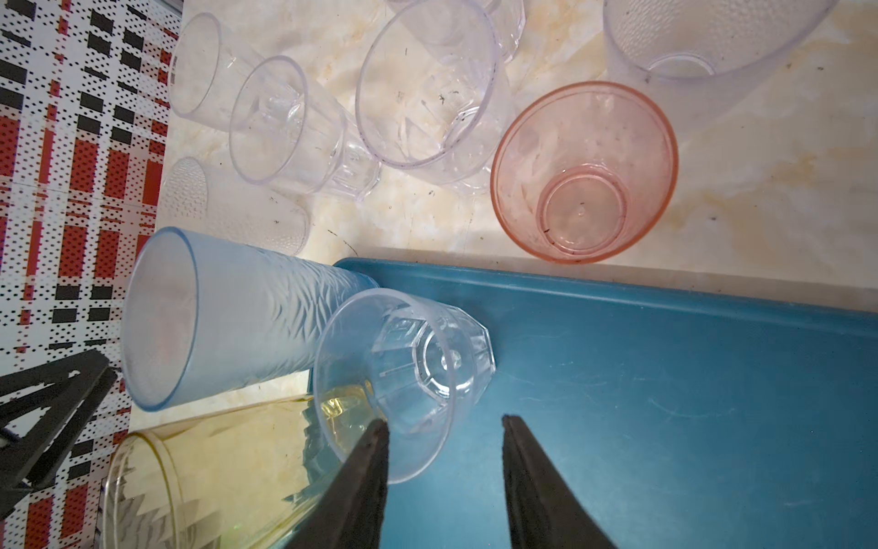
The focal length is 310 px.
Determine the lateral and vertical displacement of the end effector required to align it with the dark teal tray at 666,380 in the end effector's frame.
Right by 12.5cm, then down by 4.1cm.
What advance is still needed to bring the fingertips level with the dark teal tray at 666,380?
Approximately 6.7cm.
